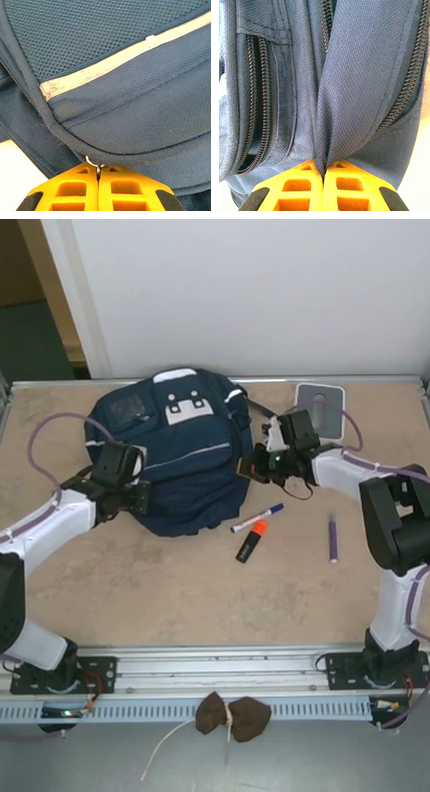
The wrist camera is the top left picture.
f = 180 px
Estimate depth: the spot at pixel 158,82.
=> I'd say 8.5 cm.
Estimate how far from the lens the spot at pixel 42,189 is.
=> I'd estimate 6.5 cm.
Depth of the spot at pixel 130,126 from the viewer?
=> Close to 8.2 cm.
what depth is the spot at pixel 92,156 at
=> Depth: 7.5 cm.
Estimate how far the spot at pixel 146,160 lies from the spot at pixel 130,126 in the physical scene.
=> approx 1.6 cm
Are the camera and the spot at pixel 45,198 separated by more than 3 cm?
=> yes
